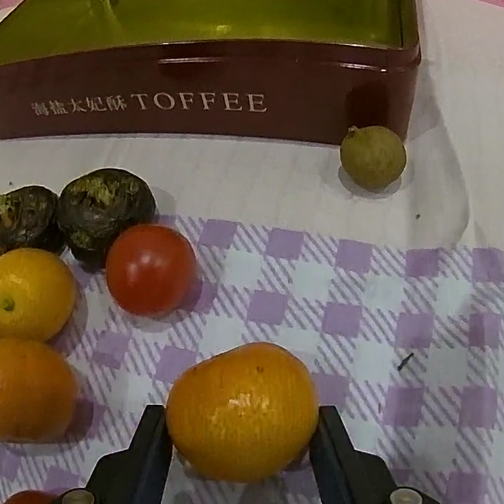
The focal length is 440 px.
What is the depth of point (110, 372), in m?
0.15
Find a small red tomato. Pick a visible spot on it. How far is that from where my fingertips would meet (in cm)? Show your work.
Where the fingertips would meet: at (243, 427), depth ≈ 12.9 cm
Small red tomato: at (150, 265), depth ≈ 13.6 cm
Ahead = object depth - fingertip depth = 13.6 - 12.9 = 0.7 cm
Right of the fingertips ≈ -3.0 cm
Down from the fingertips ≈ -5.0 cm
Distance = √(ahead² + right² + down²) = √(0.7² + (-3.0)² + (-5.0)²) = 5.9 cm
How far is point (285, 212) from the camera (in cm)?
16.6
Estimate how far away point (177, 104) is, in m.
0.17
